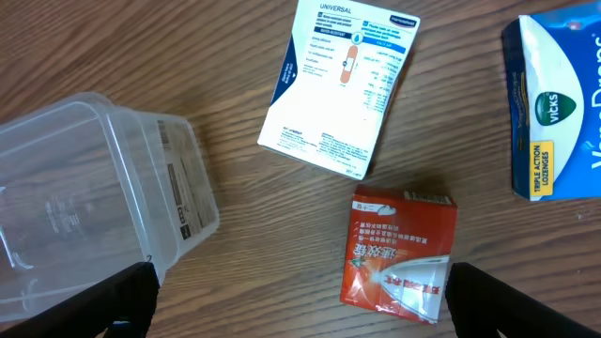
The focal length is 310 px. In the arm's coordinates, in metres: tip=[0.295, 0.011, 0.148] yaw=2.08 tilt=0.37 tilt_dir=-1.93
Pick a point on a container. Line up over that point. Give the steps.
Container: at (107, 201)
Spot straight below the gripper: (346, 183)
Error right in the image: about -0.250 m
Error up in the image: about -0.035 m
Image right, in the arm's axes = (cos(yaw), sin(yaw)) = (cos(2.08), sin(2.08)) = (-0.487, 0.873)
Image up, in the arm's axes = (-sin(yaw), cos(yaw)) = (-0.873, -0.487)
Move = error right * image right + error up * image up = -0.250 * (-0.487, 0.873) + (-0.035) * (-0.873, -0.487) = (0.152, -0.201) m
Goal = tip + move = (0.295, 0.011) + (0.152, -0.201) = (0.447, -0.190) m
Distance to move = sqrt(0.152^2 + (-0.201)^2) = 0.252 m
Lined up before moving (within 0.02 m)? 0.252 >= 0.02, so no
